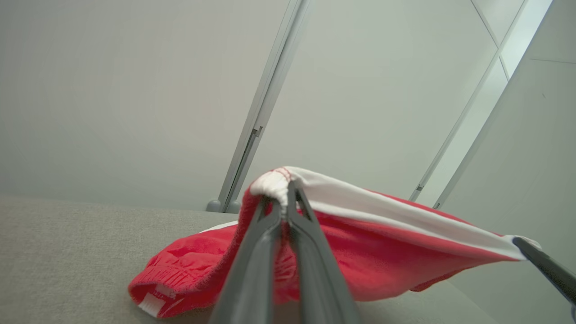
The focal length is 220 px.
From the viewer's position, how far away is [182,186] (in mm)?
561

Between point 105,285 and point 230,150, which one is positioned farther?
point 230,150

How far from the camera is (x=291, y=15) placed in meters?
0.490

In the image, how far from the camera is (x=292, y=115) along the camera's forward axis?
0.605m

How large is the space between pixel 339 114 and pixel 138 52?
51.5cm

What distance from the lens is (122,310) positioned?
7.16 inches

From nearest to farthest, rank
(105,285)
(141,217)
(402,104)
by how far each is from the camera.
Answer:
(105,285) < (141,217) < (402,104)

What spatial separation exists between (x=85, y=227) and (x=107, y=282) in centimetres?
9.7

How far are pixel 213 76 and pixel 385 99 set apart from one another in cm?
53.5

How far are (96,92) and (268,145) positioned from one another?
0.382 m

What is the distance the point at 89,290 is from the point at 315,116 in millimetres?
582

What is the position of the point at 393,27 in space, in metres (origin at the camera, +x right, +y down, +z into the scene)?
(0.297, -0.415, 0.611)

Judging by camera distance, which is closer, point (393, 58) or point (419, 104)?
point (393, 58)

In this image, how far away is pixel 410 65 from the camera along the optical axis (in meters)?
0.693

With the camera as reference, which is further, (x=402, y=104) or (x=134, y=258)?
(x=402, y=104)

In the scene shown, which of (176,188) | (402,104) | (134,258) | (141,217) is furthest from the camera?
(402,104)

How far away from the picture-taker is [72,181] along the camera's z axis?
0.451 metres

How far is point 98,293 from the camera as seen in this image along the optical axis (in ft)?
0.614

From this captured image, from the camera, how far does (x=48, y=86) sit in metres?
0.373

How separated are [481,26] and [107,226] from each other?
1.211 m

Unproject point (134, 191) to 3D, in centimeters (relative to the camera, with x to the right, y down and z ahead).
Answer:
(-36.4, 4.2, 51.6)

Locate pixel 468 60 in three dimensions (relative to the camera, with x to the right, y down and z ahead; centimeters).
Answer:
(67.7, -42.5, 79.9)

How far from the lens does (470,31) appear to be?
74.3cm
